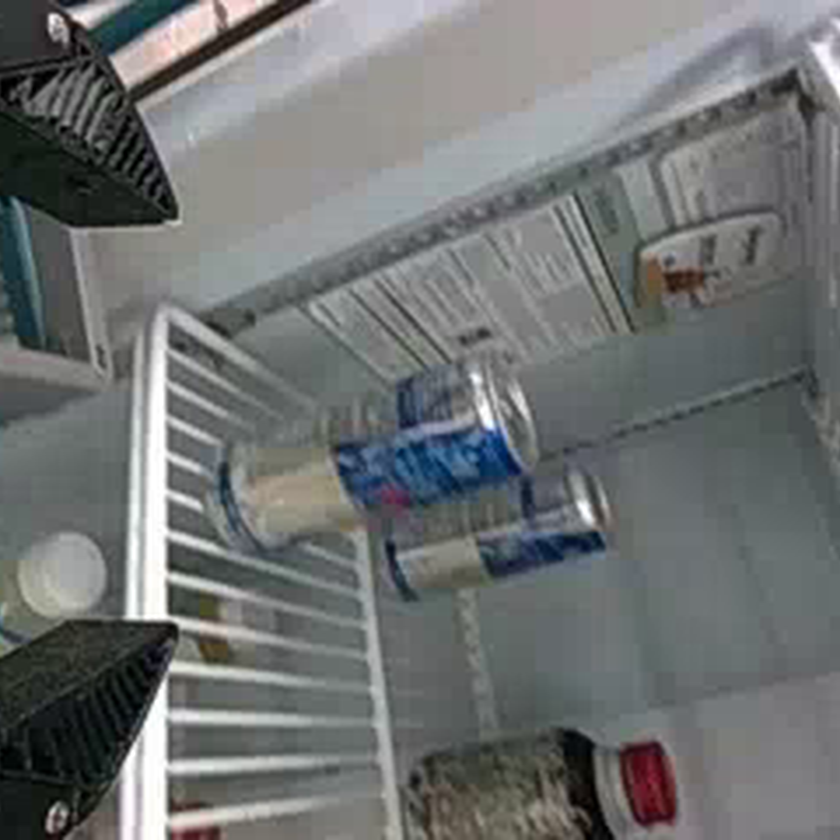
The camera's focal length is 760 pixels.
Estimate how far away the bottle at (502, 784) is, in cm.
37.1
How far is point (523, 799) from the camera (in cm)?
35.6
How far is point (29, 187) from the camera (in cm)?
14.5
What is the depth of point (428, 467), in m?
0.290
